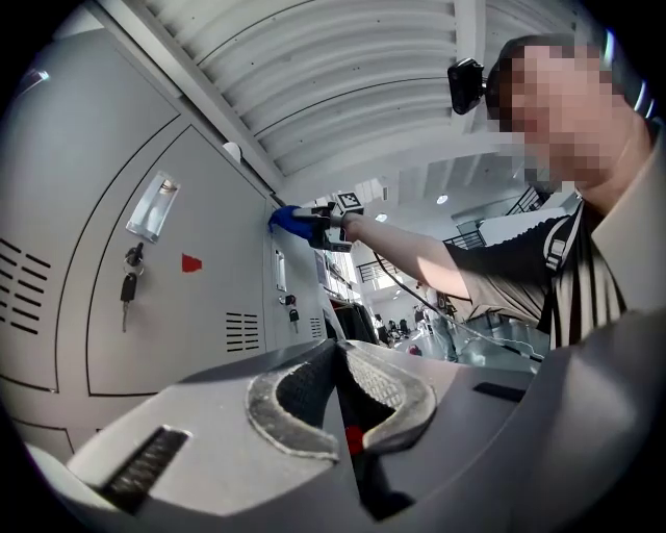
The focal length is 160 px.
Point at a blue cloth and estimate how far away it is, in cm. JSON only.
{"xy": [281, 217], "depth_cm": 39.3}
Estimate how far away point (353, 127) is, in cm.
110.4
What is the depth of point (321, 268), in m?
1.96
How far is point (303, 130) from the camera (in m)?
1.07
